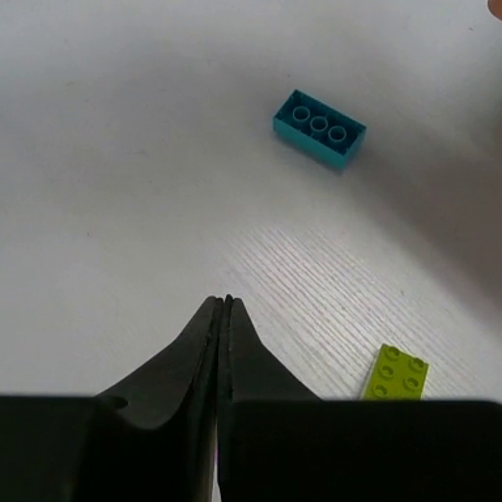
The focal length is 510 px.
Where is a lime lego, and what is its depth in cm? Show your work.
Position in the image: (396, 373)
Opposite edges: (370, 369), (423, 390)
Span in pixels = sqrt((423 - 370)**2 + (390 - 369)**2) = 57 px
Actual span ~ 3.3 cm
Distance = focal length * actual span / span in pixels = 510 * 3.3 / 57 = 29.5 cm
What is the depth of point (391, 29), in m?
0.432
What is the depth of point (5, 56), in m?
0.459
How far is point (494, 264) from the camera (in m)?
0.357
